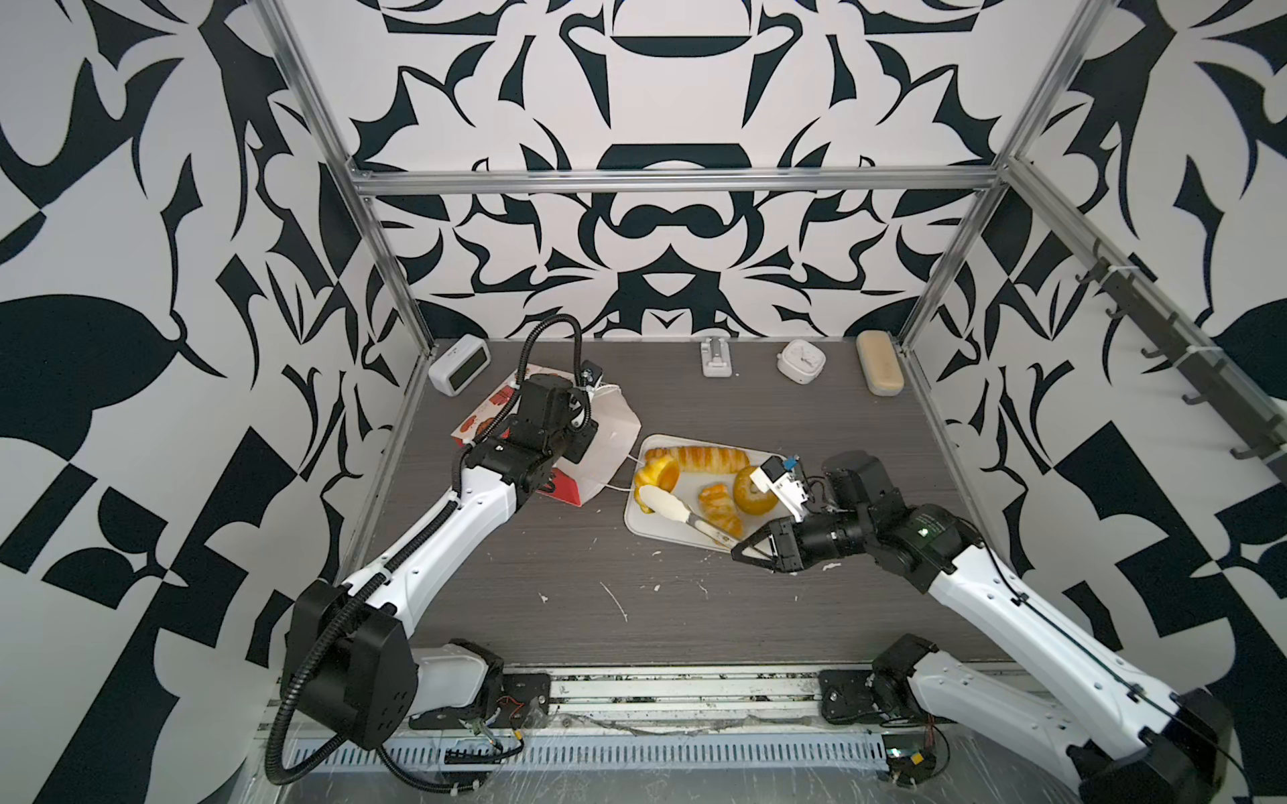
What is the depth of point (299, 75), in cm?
80.4
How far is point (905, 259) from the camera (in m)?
1.114
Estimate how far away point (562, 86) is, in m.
0.839
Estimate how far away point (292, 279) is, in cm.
81.8
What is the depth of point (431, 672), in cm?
53.5
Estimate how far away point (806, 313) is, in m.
1.228
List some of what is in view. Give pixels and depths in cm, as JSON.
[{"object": "small circuit board", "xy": [909, 754], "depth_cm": 71.4}, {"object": "beige glasses case", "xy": [883, 371], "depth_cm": 112.5}, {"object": "white digital clock", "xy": [457, 370], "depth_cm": 108.9}, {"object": "small white alarm clock", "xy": [800, 360], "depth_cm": 115.0}]
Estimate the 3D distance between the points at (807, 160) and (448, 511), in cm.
85.3
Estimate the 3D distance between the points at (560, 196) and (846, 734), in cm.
102.4
